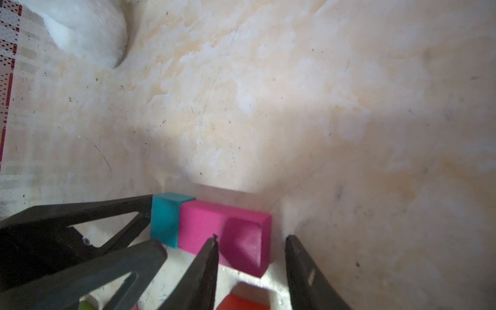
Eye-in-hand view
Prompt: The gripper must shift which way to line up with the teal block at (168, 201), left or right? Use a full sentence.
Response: In the photo, the teal block at (168, 201) is found to the left of the gripper.

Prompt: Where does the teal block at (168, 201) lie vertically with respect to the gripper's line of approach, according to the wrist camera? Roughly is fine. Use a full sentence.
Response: According to the wrist camera, the teal block at (168, 201) sits relative to the claw's center line at 5 millimetres up.

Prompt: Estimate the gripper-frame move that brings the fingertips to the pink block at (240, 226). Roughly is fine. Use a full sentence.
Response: Getting the fingertips onto the pink block at (240, 226) requires moving 5 millimetres left, 11 millimetres up and 7 millimetres forward.

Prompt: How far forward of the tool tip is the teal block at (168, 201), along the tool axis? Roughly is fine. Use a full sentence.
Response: The fingertips would draw level with the teal block at (168, 201) after a forward move of 32 millimetres.

